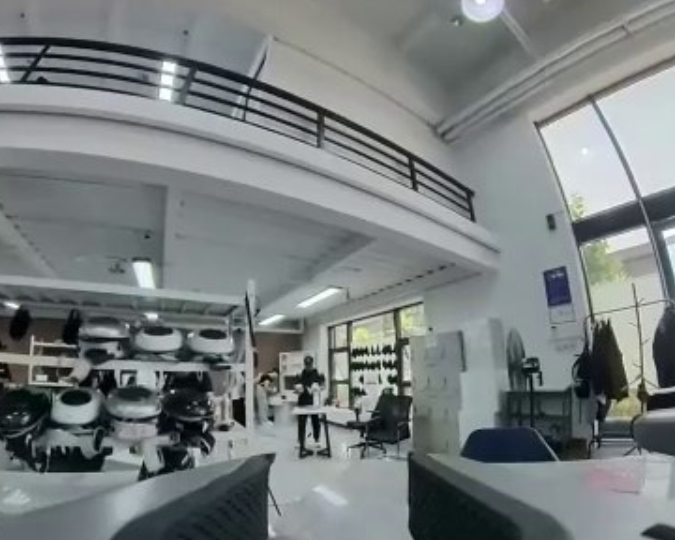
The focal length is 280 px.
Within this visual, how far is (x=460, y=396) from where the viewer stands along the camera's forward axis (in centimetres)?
339.5

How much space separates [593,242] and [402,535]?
4.08 metres

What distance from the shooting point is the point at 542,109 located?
3.52m

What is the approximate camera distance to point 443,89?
15.783 ft

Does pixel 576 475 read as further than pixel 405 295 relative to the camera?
No

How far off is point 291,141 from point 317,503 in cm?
232.2

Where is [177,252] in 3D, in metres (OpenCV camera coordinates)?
(-2.037, -0.275, 3.362)

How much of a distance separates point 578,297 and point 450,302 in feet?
6.18

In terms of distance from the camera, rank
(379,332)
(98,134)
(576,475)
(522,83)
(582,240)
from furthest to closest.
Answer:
(379,332), (522,83), (582,240), (98,134), (576,475)

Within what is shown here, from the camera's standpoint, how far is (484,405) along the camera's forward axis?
9.984ft

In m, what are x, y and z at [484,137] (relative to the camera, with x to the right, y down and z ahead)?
(2.419, -2.267, 4.333)

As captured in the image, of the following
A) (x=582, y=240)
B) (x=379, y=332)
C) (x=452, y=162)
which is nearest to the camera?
(x=582, y=240)

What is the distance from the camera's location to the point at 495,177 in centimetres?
406.5

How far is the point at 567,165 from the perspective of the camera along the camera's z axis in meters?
3.32

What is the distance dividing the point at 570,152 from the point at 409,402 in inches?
172.49

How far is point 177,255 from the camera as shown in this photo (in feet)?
11.38

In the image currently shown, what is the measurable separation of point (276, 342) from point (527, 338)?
16.822 ft

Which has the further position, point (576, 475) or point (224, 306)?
point (224, 306)

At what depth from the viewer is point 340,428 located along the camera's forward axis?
5.57 meters

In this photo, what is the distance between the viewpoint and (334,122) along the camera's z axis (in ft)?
10.36

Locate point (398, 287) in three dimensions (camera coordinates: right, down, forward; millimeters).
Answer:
(1131, 317, 5188)

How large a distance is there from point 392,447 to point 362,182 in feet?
13.35
